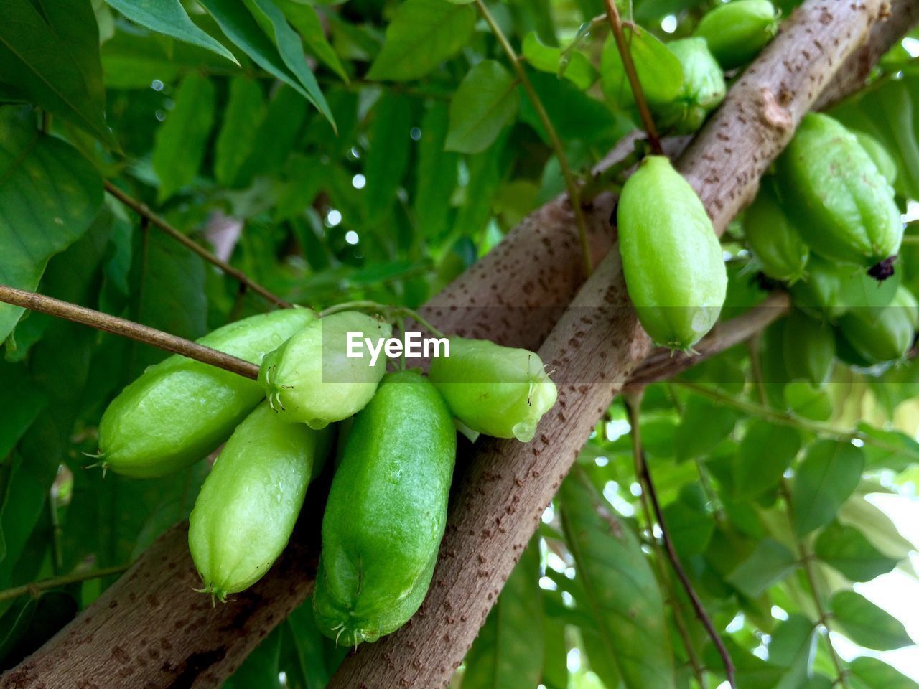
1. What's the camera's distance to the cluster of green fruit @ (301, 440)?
27.9 centimetres
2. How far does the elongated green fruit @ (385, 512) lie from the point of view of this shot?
25.6 centimetres
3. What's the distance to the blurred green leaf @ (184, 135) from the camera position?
47.9 centimetres
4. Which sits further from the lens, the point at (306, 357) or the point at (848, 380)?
the point at (848, 380)
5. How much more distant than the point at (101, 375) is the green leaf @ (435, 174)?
10.9 centimetres
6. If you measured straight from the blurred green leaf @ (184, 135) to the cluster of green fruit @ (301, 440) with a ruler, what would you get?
24.3 centimetres
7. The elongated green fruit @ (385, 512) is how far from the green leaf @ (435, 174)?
26.3 centimetres
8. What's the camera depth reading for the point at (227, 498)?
26.2 centimetres
